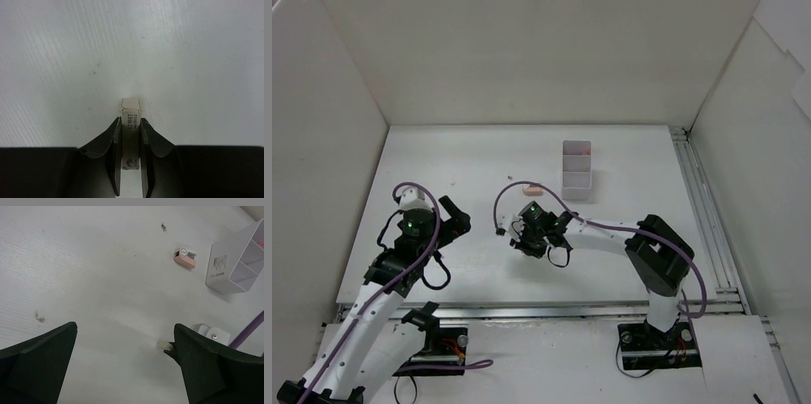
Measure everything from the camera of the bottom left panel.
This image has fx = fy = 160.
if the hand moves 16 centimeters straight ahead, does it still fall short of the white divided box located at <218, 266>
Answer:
yes
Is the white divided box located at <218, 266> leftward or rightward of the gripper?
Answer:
Right, judging by the image.
